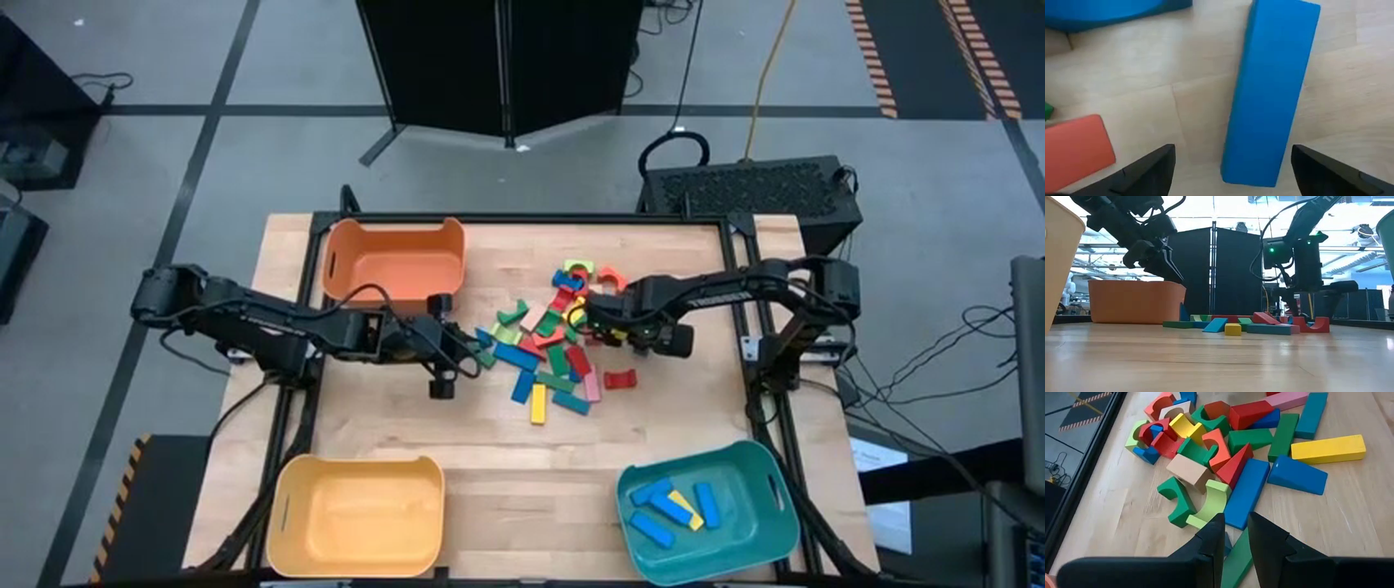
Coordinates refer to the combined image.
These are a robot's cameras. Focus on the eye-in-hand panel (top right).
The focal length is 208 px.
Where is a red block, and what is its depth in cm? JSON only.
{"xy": [1059, 152], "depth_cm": 9.8}
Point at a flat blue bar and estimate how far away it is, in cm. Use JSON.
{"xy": [1270, 96], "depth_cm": 9.9}
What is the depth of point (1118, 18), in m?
0.09
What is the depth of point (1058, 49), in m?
0.09
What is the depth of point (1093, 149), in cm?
10.8
